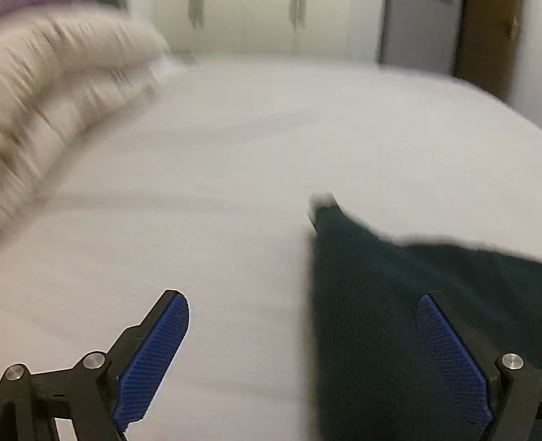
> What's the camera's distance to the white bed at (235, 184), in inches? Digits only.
14.9
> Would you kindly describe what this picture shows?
A gripper with blue-padded fingers is in front of a bed with a pale sheet, with a dark cloth lying on it at the right and puffy, light-coloured bedding at the left.
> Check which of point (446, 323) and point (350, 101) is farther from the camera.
point (350, 101)
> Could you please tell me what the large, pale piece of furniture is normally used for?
Sleeping or resting
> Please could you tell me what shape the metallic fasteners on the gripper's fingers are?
Round
